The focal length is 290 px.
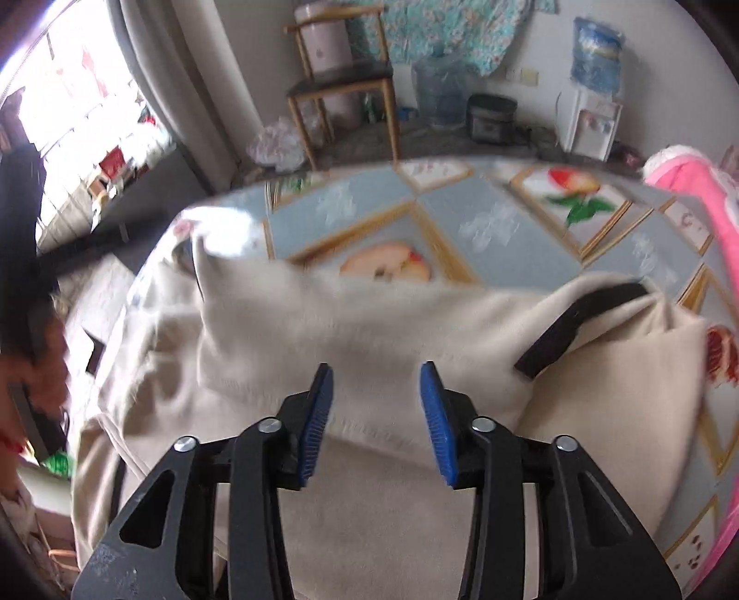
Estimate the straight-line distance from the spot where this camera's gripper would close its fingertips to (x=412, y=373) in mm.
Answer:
17

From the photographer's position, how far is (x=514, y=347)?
12.4 centimetres

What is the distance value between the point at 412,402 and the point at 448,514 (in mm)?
61

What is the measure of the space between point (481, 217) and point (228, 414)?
21.9 centimetres

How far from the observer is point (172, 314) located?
7.05 inches

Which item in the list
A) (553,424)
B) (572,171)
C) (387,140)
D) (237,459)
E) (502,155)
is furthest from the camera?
(387,140)

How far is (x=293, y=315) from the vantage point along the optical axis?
15.7 centimetres

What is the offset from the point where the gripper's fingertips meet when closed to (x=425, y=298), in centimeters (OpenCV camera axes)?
(2.6, -3.9, 2.8)

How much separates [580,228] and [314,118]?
139.0cm

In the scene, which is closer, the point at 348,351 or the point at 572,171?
the point at 348,351

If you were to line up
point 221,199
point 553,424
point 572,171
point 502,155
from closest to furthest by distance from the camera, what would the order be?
point 553,424 → point 572,171 → point 221,199 → point 502,155

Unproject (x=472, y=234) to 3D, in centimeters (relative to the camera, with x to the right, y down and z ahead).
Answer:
(6.7, -4.8, 18.9)

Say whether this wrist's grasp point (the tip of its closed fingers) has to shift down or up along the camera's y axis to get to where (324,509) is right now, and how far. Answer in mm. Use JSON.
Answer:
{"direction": "down", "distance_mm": 69}

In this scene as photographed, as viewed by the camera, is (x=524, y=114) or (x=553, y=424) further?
(x=524, y=114)

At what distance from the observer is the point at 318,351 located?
5.65 inches

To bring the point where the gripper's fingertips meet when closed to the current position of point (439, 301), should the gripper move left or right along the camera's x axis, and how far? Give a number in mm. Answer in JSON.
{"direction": "right", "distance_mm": 34}

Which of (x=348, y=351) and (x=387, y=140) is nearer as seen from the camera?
(x=348, y=351)

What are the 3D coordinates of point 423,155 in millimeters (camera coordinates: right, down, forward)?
(199, -623, 1081)

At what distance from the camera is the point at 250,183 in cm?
122.7

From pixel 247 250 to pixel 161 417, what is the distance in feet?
0.513

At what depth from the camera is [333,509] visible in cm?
11.5

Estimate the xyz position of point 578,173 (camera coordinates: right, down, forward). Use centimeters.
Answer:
(19.0, -12.2, 19.7)

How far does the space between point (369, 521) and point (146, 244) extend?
1.431 metres

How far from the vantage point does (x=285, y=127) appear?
1122mm

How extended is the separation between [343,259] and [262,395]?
0.108 meters

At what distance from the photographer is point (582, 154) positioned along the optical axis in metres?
0.976

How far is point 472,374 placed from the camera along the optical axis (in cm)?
12.4
